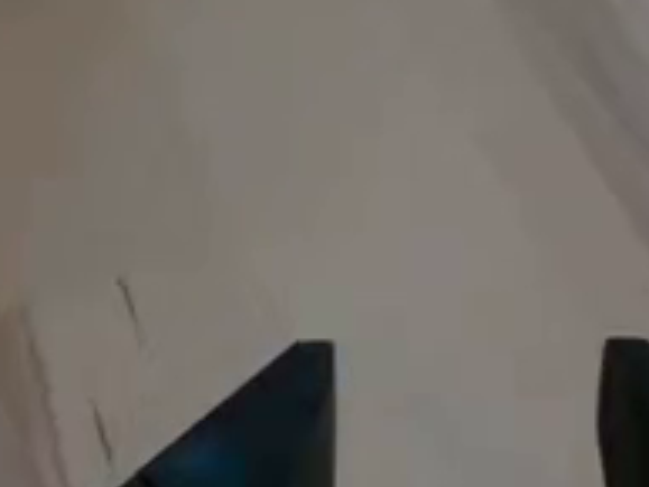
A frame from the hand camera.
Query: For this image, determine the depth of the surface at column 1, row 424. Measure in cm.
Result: About 17.0 cm
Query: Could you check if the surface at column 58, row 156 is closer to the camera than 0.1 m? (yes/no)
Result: No
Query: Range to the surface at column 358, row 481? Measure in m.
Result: About 0.170 m
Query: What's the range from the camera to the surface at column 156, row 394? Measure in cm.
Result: About 17.5 cm
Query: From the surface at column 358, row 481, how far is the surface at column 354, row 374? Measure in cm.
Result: About 1.8 cm
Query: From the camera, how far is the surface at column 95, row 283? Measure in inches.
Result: About 7.3 in
